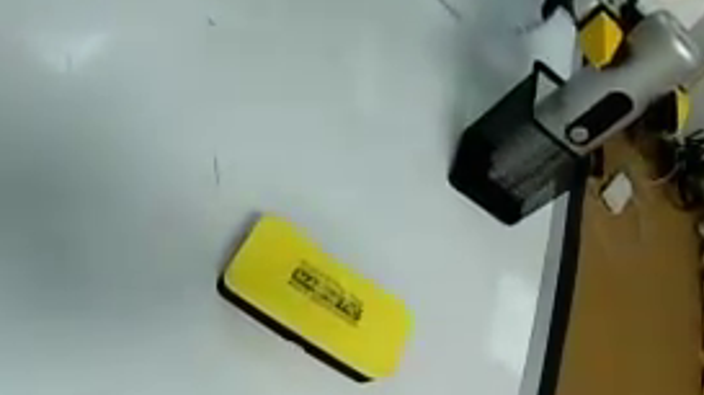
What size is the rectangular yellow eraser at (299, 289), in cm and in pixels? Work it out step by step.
True size: about 10.9 cm
Endpoints: (238, 248), (399, 355)
Size in the image = sqrt((399 - 238)^2 + (355 - 248)^2) = 193 px
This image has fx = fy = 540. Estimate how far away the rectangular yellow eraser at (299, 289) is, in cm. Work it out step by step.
Depth = focal length * true size / size in the image = 540 * 10.9 / 193 = 30.5 cm
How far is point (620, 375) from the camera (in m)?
1.66
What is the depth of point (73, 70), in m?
0.29
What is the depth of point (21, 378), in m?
0.20
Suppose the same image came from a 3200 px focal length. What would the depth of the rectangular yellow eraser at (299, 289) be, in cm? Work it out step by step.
Depth = focal length * true size / size in the image = 3200 * 10.9 / 193 = 180.7 cm
